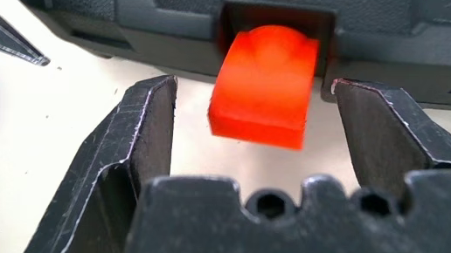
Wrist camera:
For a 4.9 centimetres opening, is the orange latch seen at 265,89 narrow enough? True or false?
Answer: True
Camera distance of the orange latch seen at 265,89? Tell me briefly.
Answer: The orange latch seen at 265,89 lies at roughly 0.10 metres from the camera.
